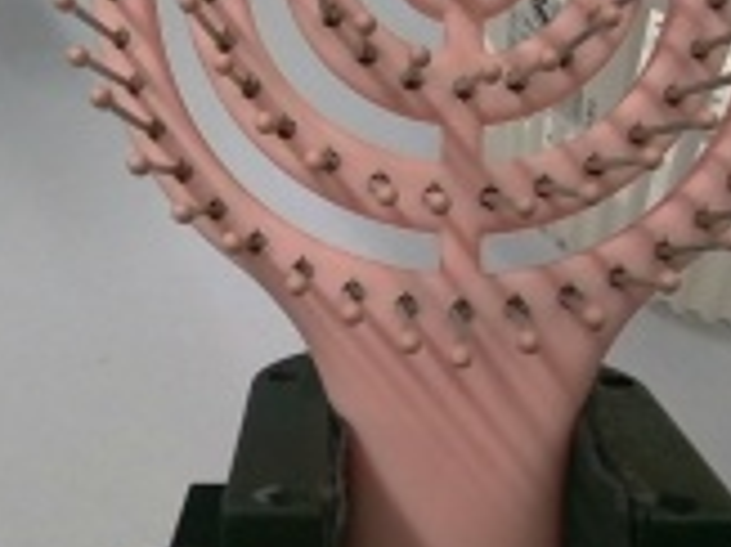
How far into the scene is the point at <459, 42>, counting from the camera (inches)? Number only.
3.0

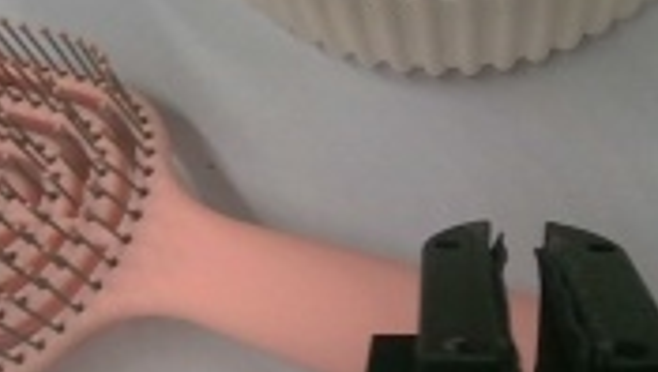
How far into the scene is the point at <144, 148>, counting from the camera (inches)? Number only.
6.5

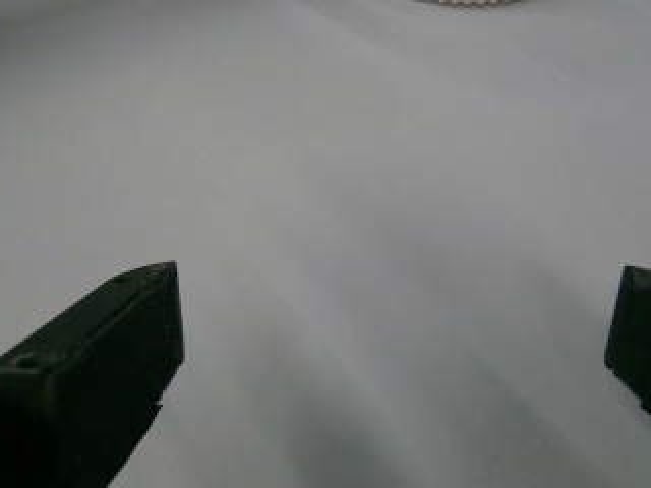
How far into the scene is the point at <318, 468>, counting from the camera (inches)? Number only.
4.4

